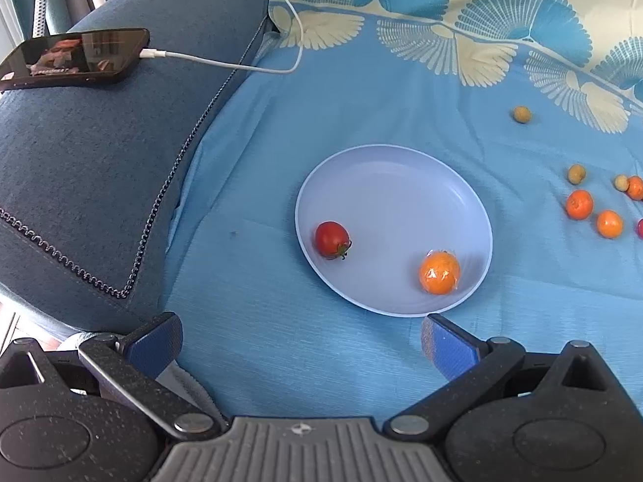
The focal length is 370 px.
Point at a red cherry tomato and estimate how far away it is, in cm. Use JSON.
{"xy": [332, 239], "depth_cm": 32.2}
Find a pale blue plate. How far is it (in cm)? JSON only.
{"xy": [400, 203], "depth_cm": 37.0}
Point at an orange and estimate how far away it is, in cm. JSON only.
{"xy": [438, 273], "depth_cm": 29.7}
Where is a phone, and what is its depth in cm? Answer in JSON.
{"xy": [101, 56], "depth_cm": 25.4}
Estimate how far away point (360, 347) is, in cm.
29.2
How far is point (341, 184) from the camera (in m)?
0.375
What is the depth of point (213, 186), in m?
0.384
